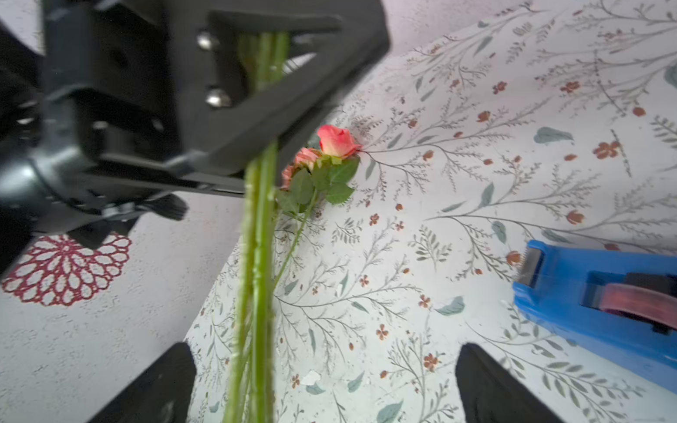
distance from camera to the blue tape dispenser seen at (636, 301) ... 156 mm
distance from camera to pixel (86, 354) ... 595 mm
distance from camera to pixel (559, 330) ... 208 mm
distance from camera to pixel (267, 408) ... 103 mm
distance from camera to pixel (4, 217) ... 131 mm
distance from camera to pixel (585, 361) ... 203 mm
